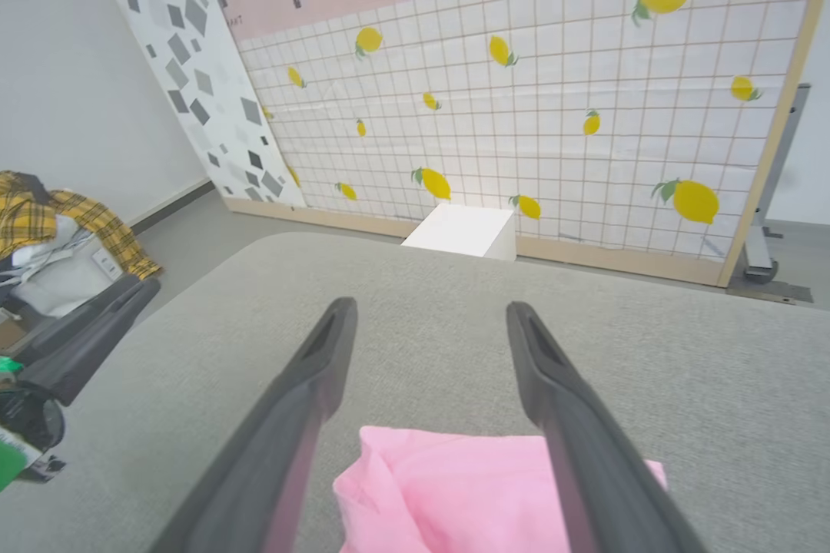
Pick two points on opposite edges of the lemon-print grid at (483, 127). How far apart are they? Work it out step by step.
Actual size ≈ 120.7 cm
Opposite edges: (272, 125), (767, 130)
Size in the image = √((767 − 272)² + (130 − 125)²) = 495 px
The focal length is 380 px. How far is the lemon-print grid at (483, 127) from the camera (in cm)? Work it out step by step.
Distance from the camera = focal length × actual size ÷ size in the image = 380 × 120.7 ÷ 495 = 92.7 cm
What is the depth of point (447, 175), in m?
0.98
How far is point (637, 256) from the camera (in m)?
0.85
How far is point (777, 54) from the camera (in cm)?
53.6
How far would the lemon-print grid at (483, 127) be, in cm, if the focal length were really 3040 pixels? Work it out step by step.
Distance from the camera = focal length × actual size ÷ size in the image = 3040 × 120.7 ÷ 495 = 741.3 cm
